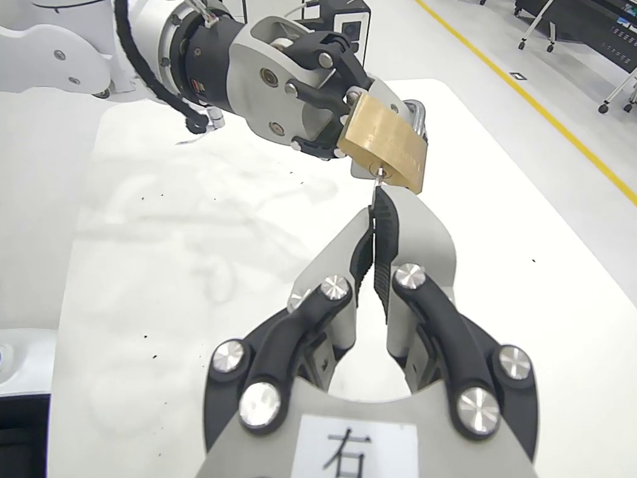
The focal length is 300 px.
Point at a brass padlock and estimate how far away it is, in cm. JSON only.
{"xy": [374, 137], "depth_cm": 15.8}
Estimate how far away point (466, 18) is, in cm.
317.6
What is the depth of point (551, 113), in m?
2.13
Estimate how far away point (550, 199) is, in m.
1.54
